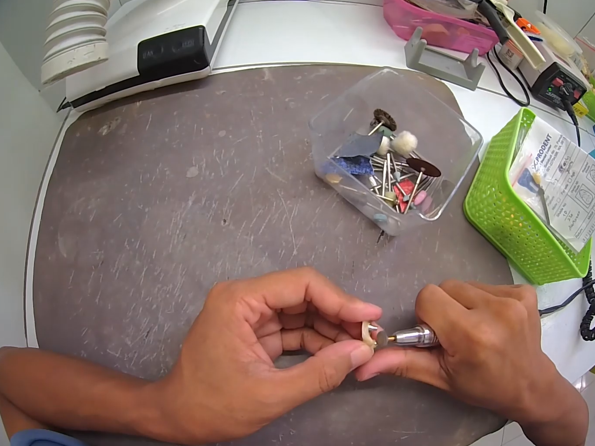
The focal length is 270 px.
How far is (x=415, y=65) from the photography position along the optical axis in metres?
0.253

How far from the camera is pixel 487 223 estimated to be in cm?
18.2

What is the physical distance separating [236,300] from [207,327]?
0.066 feet

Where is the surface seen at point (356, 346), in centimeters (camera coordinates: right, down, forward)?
(2.8, 6.1, 11.9)

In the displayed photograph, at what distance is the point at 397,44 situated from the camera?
281mm

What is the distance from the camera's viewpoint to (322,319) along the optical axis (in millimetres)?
150

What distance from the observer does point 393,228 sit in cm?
19.5

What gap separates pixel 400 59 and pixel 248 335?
0.334m

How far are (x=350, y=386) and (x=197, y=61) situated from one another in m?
0.304

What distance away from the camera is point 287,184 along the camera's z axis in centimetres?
20.8

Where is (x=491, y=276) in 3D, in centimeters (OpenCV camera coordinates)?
(16.8, 4.6, 18.5)

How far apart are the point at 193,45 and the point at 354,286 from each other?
10.01 inches

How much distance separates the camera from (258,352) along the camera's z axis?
0.120 metres

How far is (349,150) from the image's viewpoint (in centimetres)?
20.6

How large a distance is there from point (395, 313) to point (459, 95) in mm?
275

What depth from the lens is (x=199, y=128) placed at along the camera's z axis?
22.6 cm

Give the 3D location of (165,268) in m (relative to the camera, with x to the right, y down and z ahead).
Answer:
(-0.102, 0.034, 0.186)

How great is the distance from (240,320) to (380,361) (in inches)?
3.09

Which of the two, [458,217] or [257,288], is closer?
[257,288]
